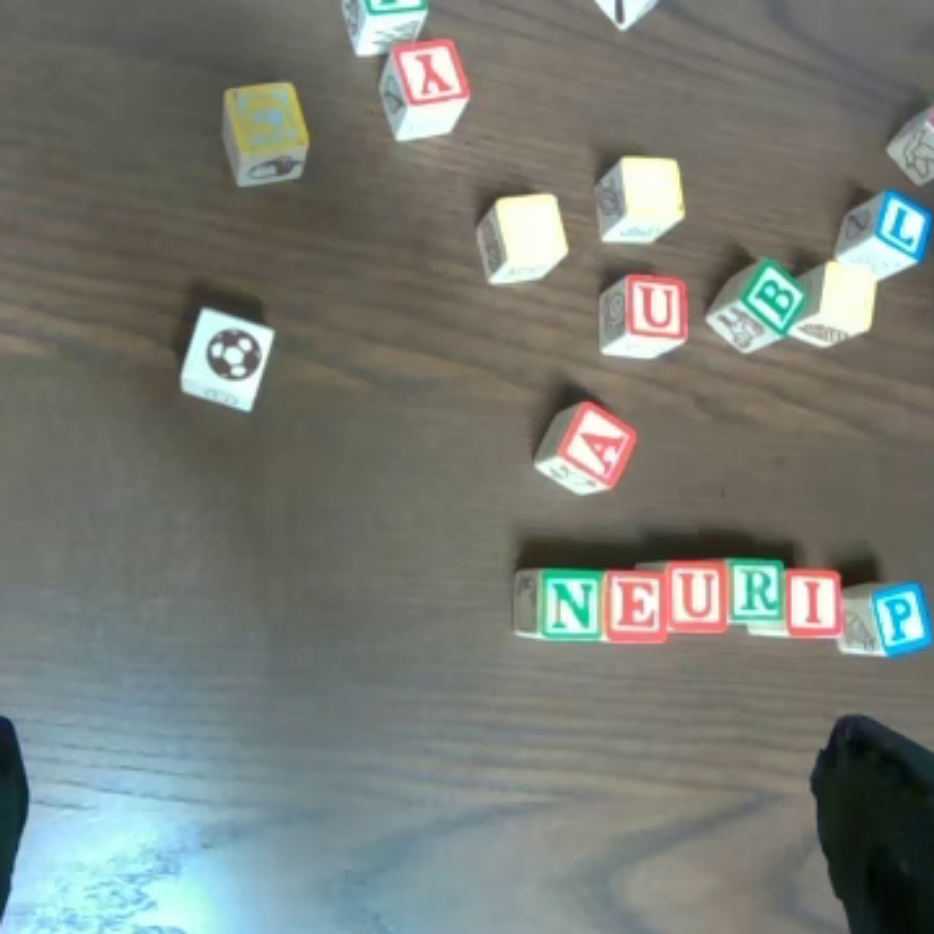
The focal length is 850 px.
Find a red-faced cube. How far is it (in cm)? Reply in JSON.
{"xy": [647, 299], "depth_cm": 38.8}
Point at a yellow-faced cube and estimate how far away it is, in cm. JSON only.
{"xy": [520, 232], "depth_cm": 37.5}
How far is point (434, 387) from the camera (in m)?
0.39
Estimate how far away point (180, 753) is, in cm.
33.8
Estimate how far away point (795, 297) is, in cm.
40.7
